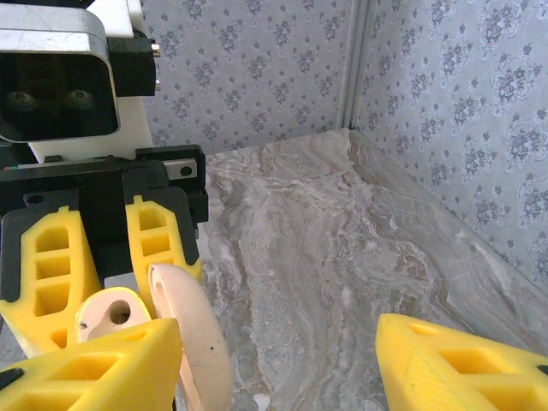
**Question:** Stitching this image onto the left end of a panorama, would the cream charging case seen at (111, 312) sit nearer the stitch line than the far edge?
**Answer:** no

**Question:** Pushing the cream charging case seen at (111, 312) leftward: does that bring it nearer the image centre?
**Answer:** no

